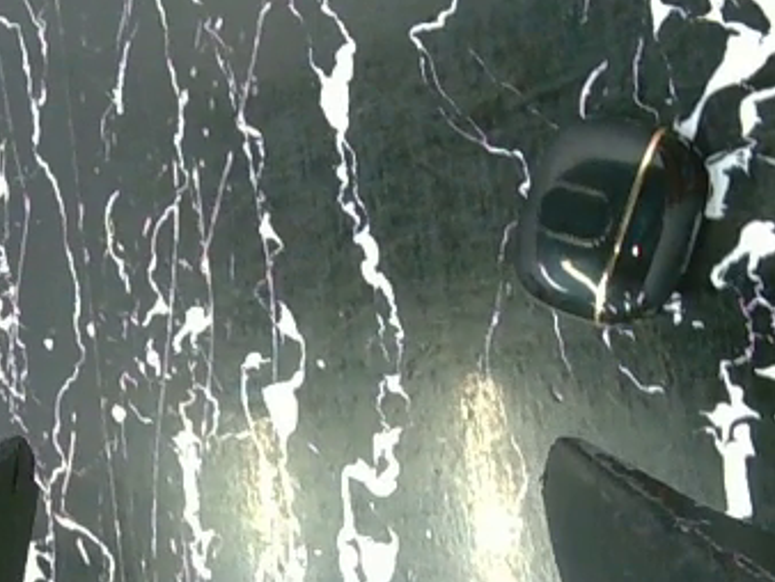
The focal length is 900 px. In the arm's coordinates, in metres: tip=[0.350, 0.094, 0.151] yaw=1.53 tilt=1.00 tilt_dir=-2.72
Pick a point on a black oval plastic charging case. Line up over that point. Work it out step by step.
Black oval plastic charging case: pixel (617, 189)
Spot straight below the gripper: (561, 393)
Offset right in the image ≈ 0.023 m
Offset up in the image ≈ 0.054 m
Image right, in the arm's axes = (cos(yaw), sin(yaw)) = (cos(1.53), sin(1.53)) = (0.041, 0.999)
Image up, in the arm's axes = (-sin(yaw), cos(yaw)) = (-0.999, 0.041)
Move = offset right · image right + offset up · image up = 0.023 · (0.041, 0.999) + 0.054 · (-0.999, 0.041) = (-0.053, 0.025) m
Target = tip + move = (0.350, 0.094) + (-0.053, 0.025) = (0.297, 0.119) m
Distance to move = √((-0.053)² + 0.025²) = 0.059 m
Lined up to begin with (within 0.02 m)? 0.059 ≥ 0.02, so no
